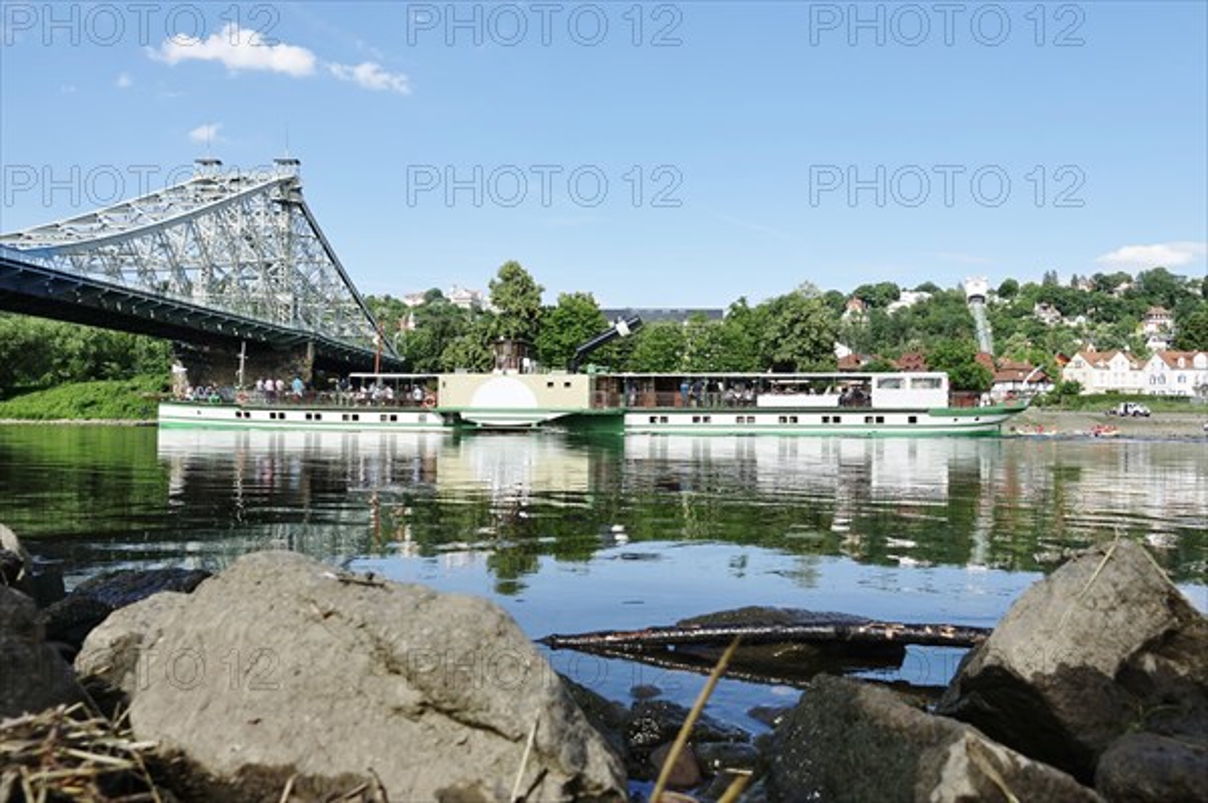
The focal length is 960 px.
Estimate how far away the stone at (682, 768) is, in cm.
584.6
